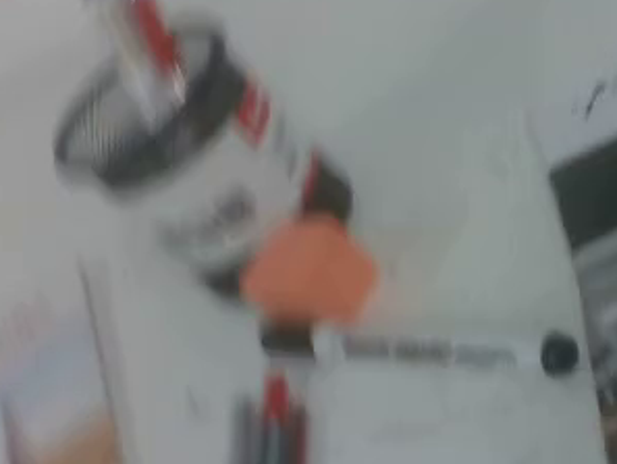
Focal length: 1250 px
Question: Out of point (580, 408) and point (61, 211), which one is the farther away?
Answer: Point (61, 211)

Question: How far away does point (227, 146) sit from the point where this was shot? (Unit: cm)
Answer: 51.4 centimetres

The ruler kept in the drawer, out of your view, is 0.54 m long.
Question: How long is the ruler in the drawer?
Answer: 0.54 m

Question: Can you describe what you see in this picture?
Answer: A blurry view of a pale tabletop with a dark mesh cup that has a white label, an orange object beside it, a white marker-like stick with a black end, and some red and grey items at the bottom.

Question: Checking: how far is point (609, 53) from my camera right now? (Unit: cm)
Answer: 52.4 centimetres

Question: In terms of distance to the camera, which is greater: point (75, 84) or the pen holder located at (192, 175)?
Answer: Point (75, 84)

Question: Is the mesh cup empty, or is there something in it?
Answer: There is something in it.

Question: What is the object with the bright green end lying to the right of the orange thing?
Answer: Its end is black, not green; it looks like a white marker.

